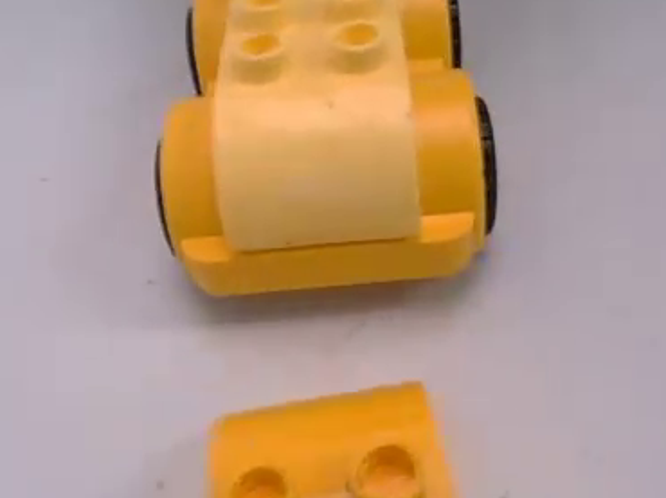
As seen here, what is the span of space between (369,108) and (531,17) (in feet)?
0.359

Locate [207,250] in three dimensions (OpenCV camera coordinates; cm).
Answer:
(-2.1, 0.1, 12.3)

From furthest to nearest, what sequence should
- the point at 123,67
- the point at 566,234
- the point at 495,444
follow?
the point at 123,67
the point at 566,234
the point at 495,444

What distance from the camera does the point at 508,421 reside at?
115 mm

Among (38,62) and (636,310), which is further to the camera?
(38,62)

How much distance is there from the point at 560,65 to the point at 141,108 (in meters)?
0.110

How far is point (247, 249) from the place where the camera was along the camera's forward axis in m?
0.120

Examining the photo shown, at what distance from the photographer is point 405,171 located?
113mm

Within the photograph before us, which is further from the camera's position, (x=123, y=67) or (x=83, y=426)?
(x=123, y=67)

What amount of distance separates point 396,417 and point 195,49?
3.96 inches

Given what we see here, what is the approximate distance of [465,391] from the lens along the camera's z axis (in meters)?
0.120

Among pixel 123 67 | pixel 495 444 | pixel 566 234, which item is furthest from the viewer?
pixel 123 67

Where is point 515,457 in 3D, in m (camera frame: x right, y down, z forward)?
(0.030, 0.034, 0.110)

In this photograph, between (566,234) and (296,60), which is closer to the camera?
(296,60)

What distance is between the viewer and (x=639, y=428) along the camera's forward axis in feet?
0.365

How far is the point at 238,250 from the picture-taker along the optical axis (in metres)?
0.121

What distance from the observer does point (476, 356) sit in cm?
12.5

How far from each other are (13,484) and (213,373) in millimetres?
38

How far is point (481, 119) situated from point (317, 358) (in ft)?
0.170

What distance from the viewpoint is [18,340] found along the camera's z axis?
0.140 m

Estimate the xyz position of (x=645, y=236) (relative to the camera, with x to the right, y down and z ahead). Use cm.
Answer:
(6.3, -0.3, 14.0)

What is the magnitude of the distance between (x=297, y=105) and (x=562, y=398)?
66 millimetres

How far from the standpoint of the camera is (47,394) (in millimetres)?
130
